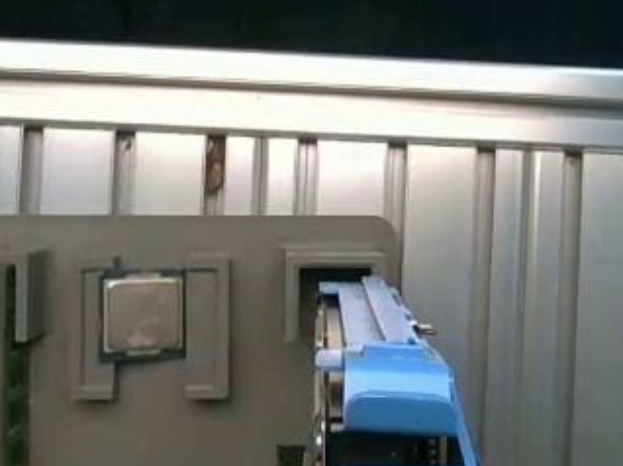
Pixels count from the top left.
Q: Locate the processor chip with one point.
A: [142, 316]
